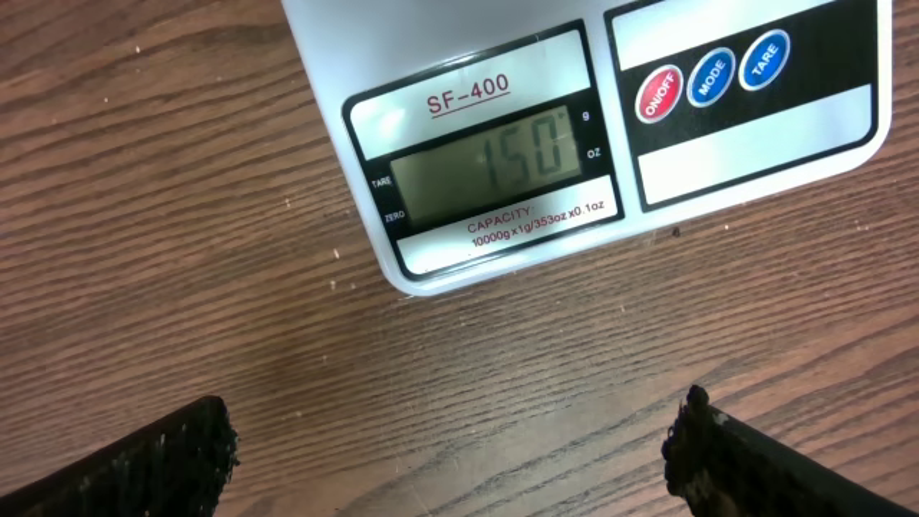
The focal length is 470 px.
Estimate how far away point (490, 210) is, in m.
0.137
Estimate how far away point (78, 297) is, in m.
0.162
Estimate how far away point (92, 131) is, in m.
0.150
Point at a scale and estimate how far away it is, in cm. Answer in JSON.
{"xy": [550, 124], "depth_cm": 12.9}
